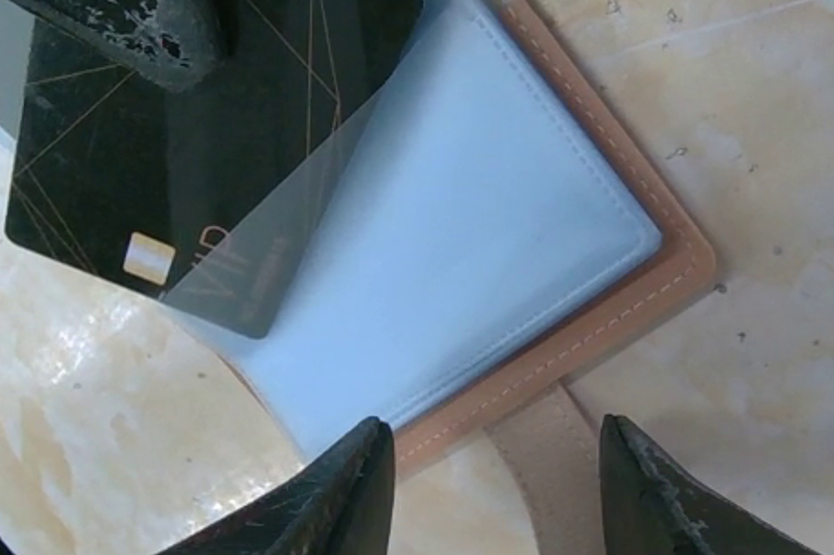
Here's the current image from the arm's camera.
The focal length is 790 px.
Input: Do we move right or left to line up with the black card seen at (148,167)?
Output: left
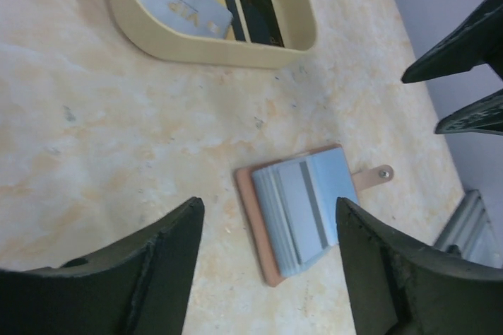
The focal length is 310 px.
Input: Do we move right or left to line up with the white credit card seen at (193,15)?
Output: left
